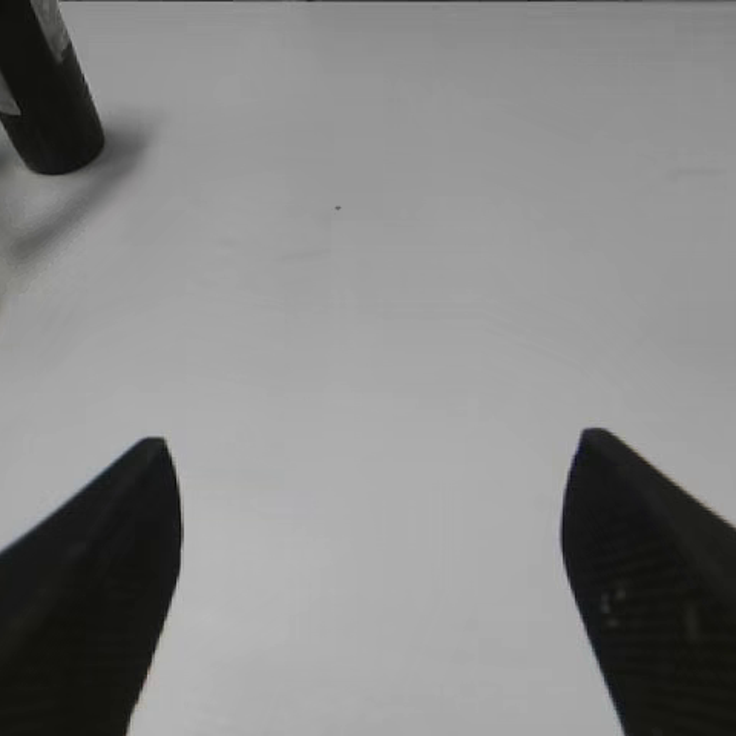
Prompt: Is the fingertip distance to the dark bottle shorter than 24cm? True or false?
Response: False.

